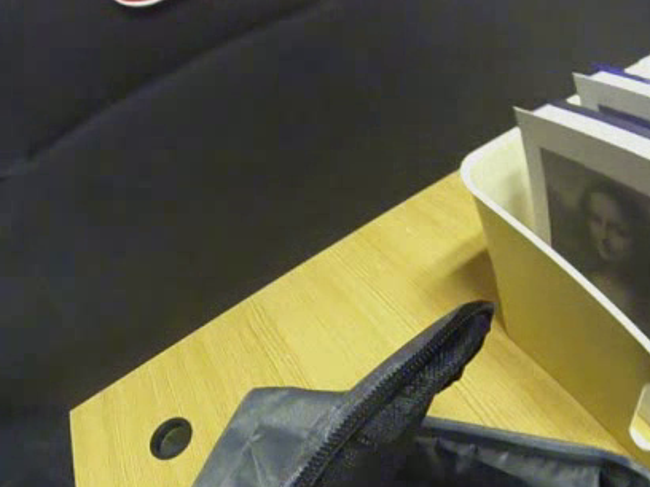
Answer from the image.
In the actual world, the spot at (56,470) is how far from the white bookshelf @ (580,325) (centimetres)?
Straight line: 76.6cm.
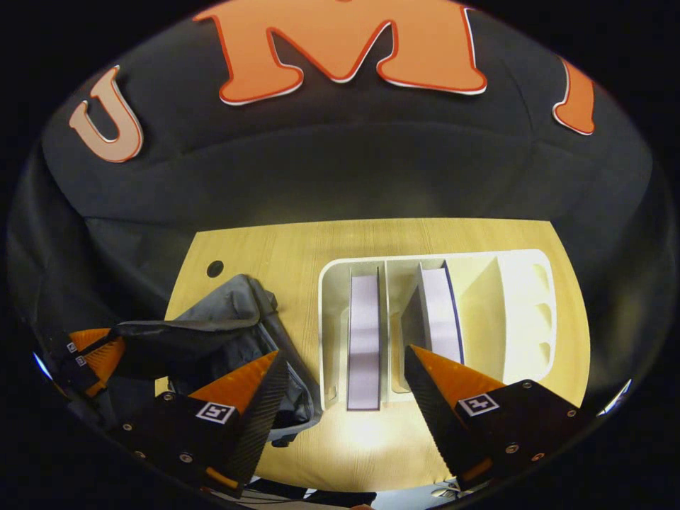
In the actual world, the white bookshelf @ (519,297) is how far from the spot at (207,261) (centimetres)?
Straight line: 71.3cm.
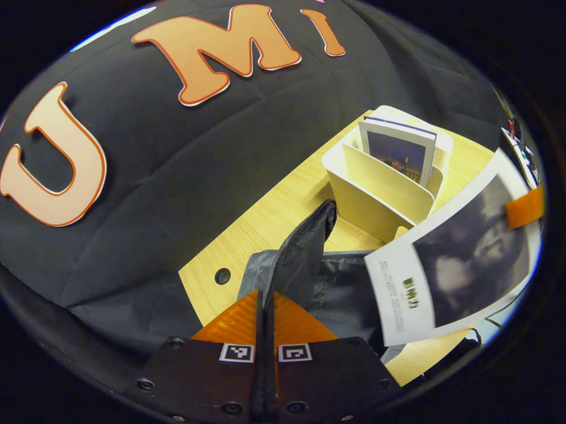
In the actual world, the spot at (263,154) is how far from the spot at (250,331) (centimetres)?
Straight line: 53.1cm.
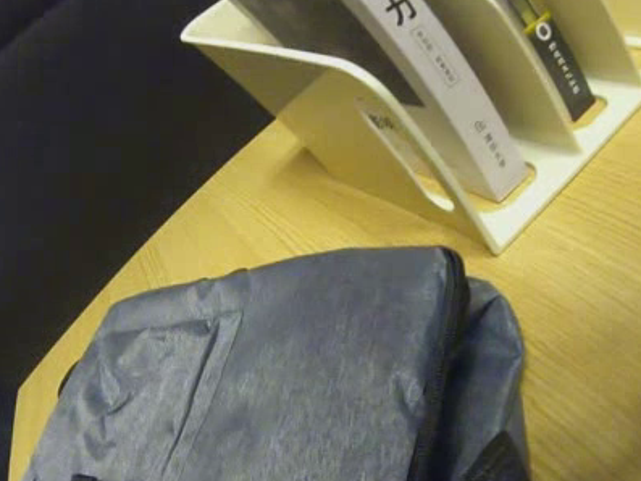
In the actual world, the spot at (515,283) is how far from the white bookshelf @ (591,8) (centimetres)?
Straight line: 21.6cm.
